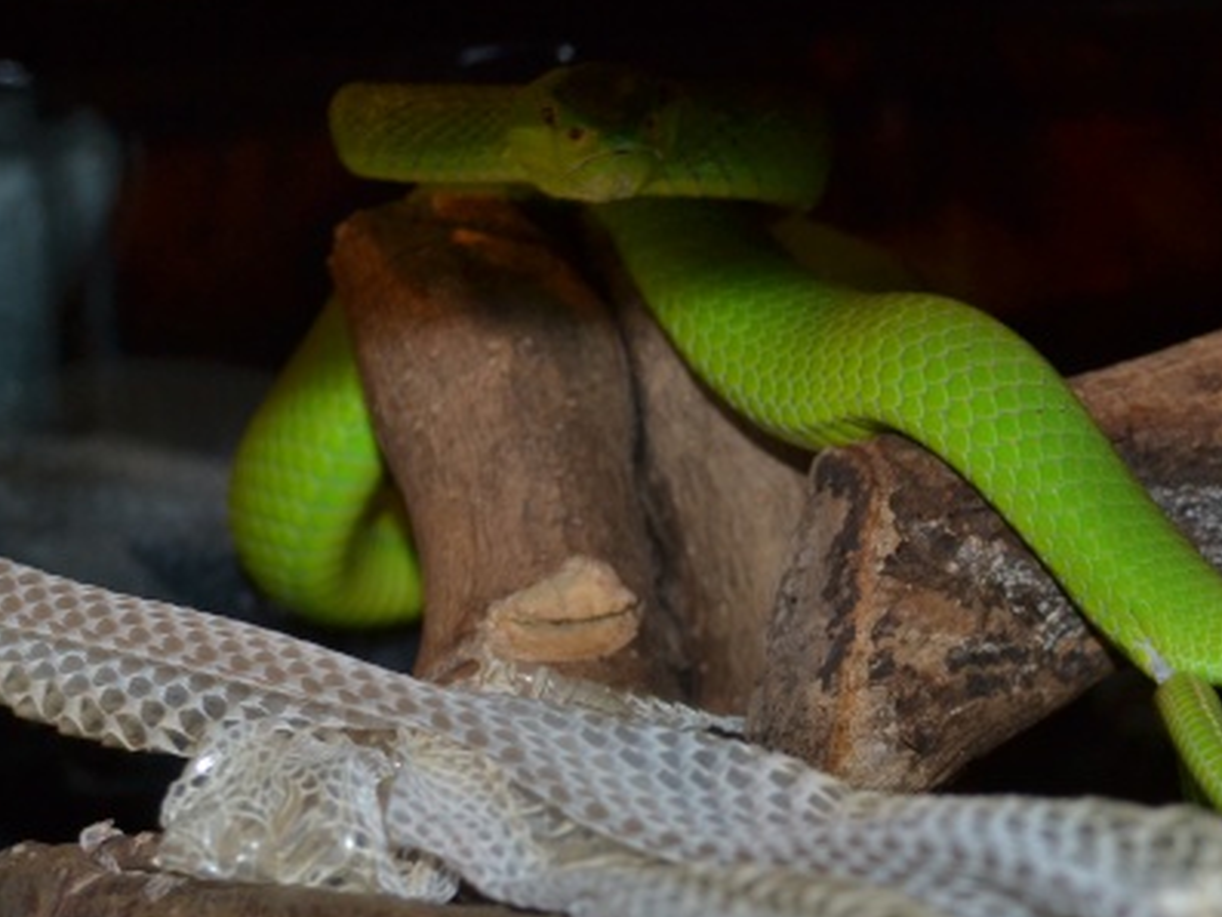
Operator: Does the gap between the lens and the piece of wood seen at (500, 429) exceed 60 cm?
Robot: No
Operator: the surface at (306, 13) further than 50 cm from cam
Robot: No
Operator: How far into the scene is the surface at (1131, 595), counting from the camera? Tell me briefly.
Robot: Estimated at 26.5 cm.
Operator: What's the depth to the surface at (854, 220)? Tell me briefly.
Robot: The depth is 34.7 cm.
Operator: Tell me the distance between the camera and the surface at (734, 109). Tell me briefly.
Robot: That's 30.4 cm.
Operator: dist the piece of wood seen at (500, 429) to the surface at (854, 220)? Tell me briefly.
Robot: About 5.9 cm, straight-line.
